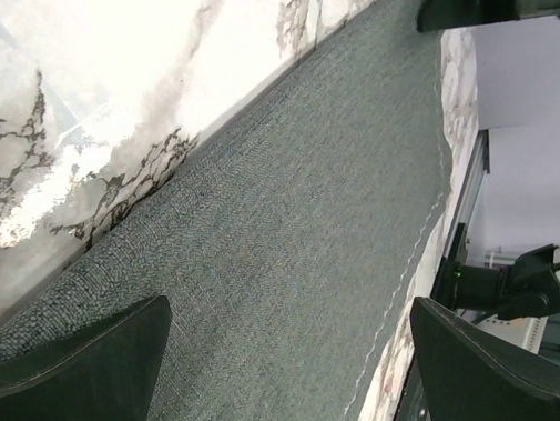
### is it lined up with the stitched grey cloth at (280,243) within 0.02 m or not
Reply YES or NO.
NO.

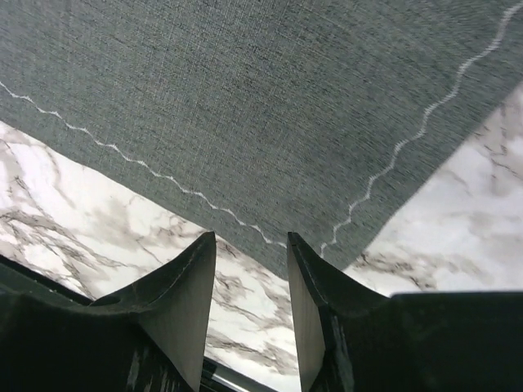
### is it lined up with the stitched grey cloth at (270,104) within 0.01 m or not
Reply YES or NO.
NO.

